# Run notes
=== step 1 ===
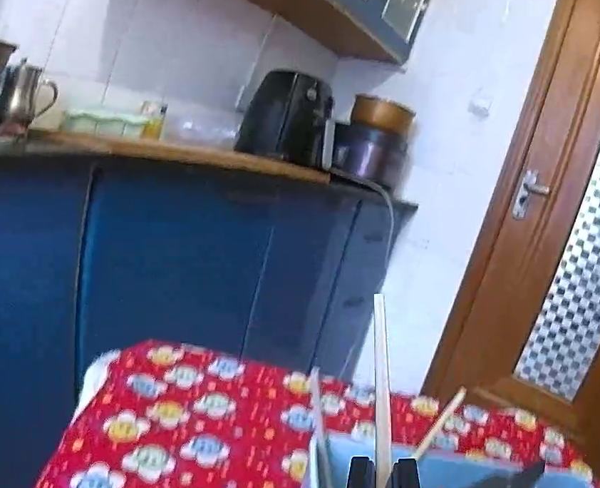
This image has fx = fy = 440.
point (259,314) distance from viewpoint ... 1079 mm
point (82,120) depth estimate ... 941 mm
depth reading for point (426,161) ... 1606 mm
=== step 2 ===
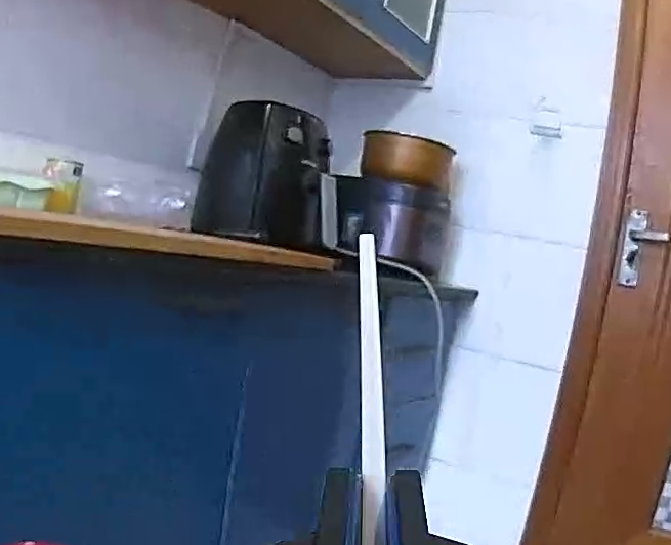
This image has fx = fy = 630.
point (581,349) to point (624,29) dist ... 807 mm
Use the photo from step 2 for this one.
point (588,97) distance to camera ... 1427 mm
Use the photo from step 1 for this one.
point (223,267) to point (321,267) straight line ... 405 mm
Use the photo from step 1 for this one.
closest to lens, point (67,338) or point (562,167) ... point (67,338)
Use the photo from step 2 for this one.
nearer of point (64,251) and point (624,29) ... point (64,251)
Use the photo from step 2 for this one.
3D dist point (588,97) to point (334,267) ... 855 mm
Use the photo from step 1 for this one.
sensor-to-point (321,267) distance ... 1254 mm
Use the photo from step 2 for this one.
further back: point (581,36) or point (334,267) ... point (581,36)
